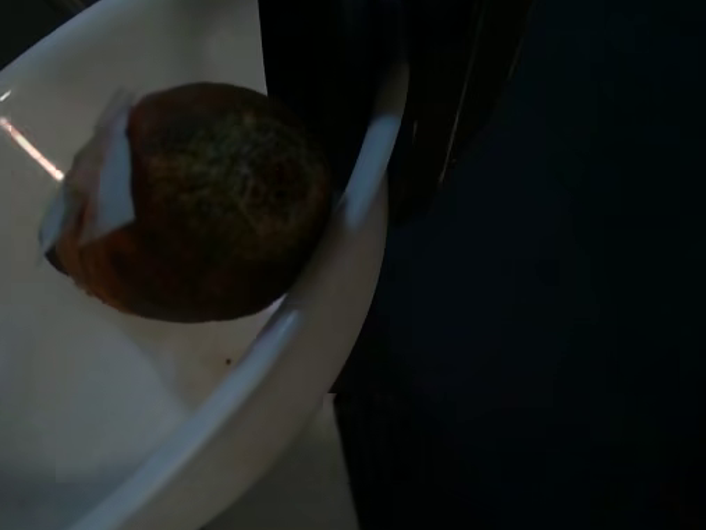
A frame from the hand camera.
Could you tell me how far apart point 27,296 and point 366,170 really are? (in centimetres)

12.9 centimetres.

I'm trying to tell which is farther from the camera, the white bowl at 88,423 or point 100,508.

The white bowl at 88,423.

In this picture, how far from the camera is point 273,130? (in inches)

2.7 inches.

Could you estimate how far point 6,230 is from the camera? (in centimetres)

15.6 centimetres.

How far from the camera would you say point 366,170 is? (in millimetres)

67 millimetres.

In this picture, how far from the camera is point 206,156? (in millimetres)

65 millimetres.

